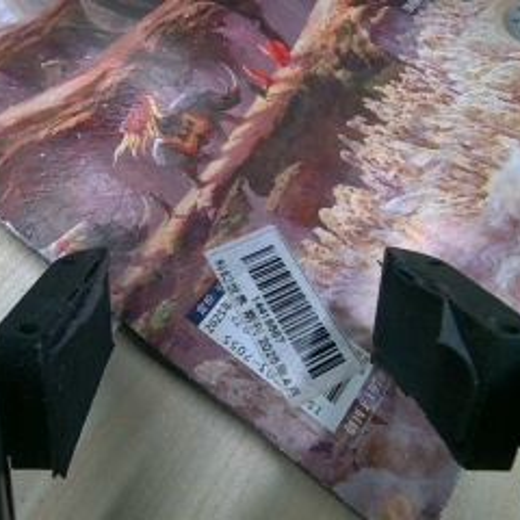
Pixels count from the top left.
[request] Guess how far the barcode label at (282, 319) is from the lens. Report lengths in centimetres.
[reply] Approximately 11 cm
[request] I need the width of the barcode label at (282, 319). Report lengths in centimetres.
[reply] Approximately 2 cm
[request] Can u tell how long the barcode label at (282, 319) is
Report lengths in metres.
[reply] Approximately 0.04 m
